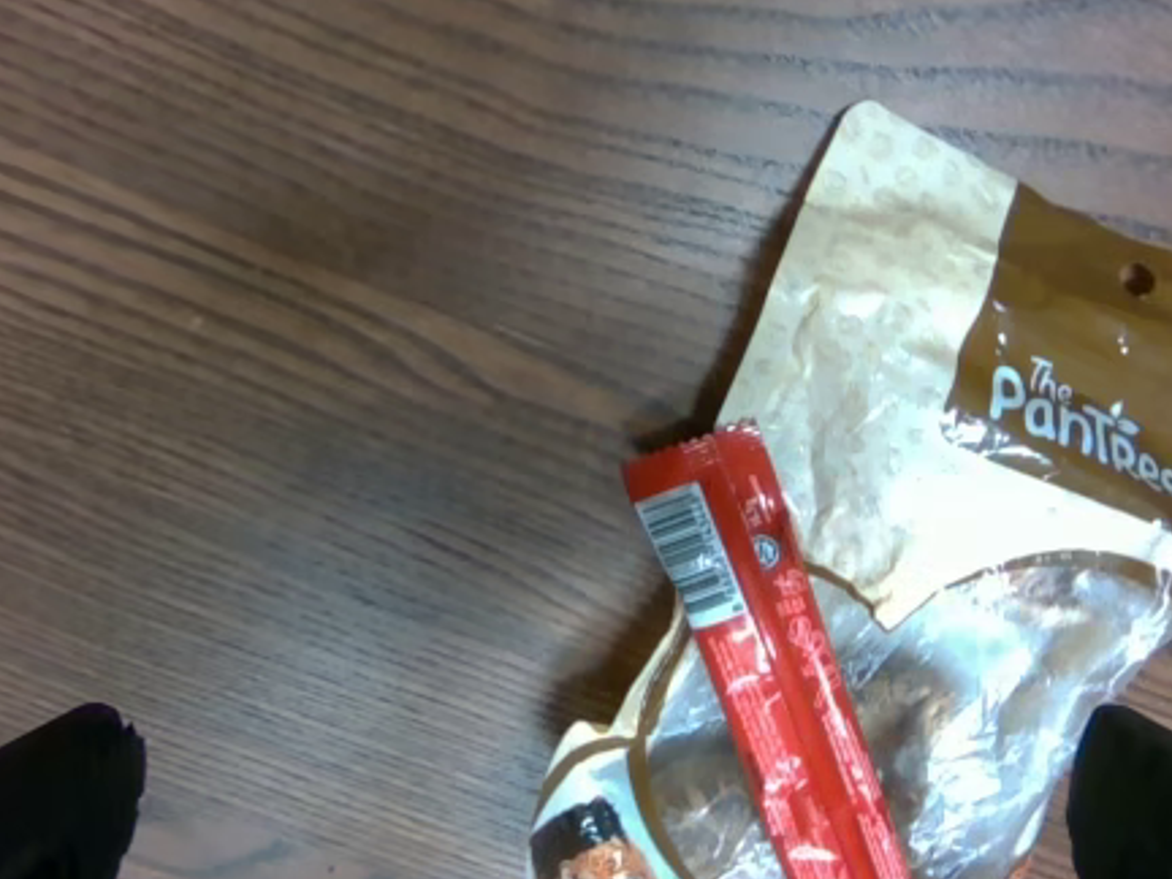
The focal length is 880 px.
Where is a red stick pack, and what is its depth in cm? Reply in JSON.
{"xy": [704, 486], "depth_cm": 20.2}
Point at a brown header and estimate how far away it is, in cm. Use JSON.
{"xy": [1108, 351], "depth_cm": 19.4}
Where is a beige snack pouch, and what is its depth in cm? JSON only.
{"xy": [1064, 427], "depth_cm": 19.2}
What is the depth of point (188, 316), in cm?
20.9
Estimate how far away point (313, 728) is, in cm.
24.2
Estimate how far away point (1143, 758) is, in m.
0.080
